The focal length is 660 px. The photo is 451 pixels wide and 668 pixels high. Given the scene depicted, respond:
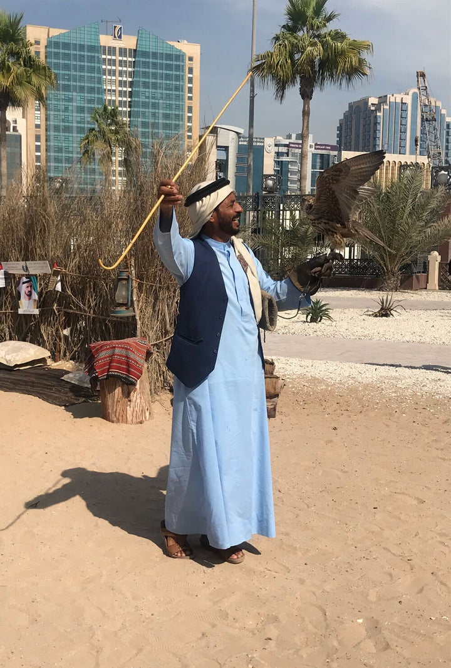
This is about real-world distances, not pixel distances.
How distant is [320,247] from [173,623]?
15.1 meters

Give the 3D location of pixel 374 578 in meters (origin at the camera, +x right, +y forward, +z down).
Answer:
(0.71, 3.15, 1.16)

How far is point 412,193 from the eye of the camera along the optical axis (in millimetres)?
16609

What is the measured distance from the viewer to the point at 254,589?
300cm

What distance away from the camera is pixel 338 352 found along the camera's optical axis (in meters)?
9.54

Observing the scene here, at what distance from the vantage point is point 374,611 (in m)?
2.85

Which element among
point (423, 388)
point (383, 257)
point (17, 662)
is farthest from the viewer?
point (383, 257)

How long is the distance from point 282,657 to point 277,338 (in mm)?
8567

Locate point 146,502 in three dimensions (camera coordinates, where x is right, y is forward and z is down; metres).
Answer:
(-0.48, 4.05, 1.03)

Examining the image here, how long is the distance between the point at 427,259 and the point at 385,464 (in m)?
18.1

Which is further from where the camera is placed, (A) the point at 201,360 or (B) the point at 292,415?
(B) the point at 292,415

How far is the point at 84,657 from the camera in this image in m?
2.50

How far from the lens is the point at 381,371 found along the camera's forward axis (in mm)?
7918

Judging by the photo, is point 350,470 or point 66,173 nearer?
point 350,470

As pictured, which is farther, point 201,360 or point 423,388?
point 423,388

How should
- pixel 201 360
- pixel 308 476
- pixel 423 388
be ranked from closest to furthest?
1. pixel 201 360
2. pixel 308 476
3. pixel 423 388

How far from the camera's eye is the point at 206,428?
3.00 meters

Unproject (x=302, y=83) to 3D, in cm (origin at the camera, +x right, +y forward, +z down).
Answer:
(236, 2011, -764)

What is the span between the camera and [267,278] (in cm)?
341

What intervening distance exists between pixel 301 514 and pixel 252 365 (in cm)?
121

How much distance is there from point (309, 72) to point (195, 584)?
19.2m

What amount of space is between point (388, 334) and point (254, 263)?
8.49 metres

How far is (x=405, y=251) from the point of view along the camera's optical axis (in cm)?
1739
